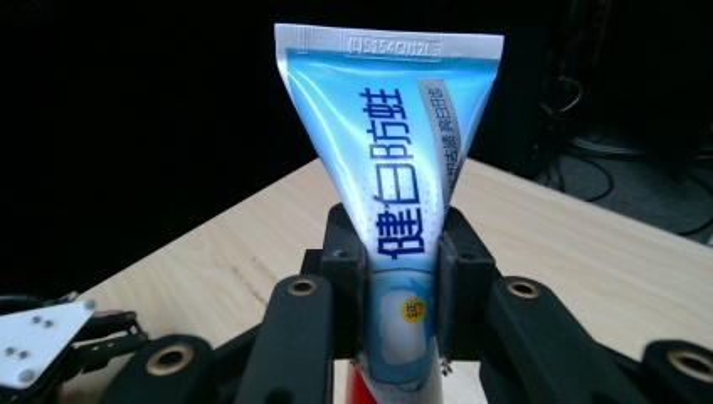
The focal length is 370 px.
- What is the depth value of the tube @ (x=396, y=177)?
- About 8.1 centimetres
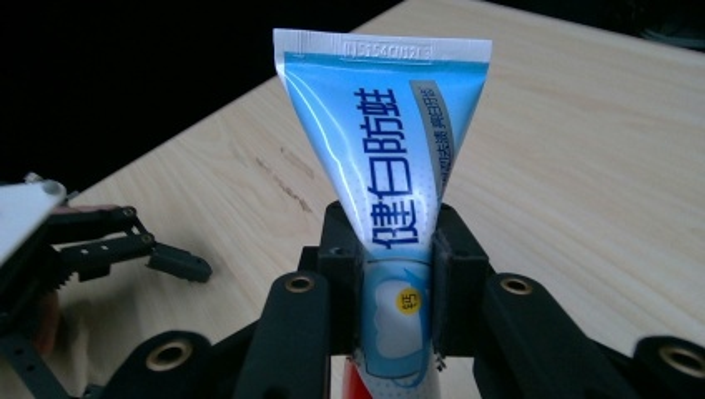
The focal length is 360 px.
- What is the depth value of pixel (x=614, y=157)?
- About 25.7 centimetres
